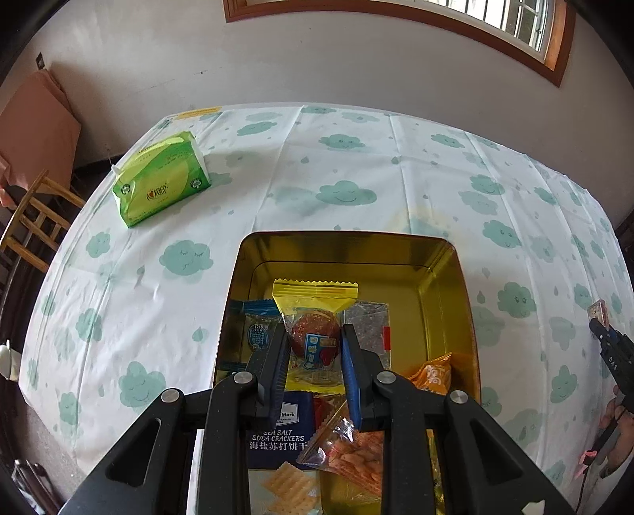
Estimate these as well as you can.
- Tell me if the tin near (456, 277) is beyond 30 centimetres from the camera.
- nope
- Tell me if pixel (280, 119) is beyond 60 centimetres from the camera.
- nope
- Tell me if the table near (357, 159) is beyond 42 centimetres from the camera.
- nope
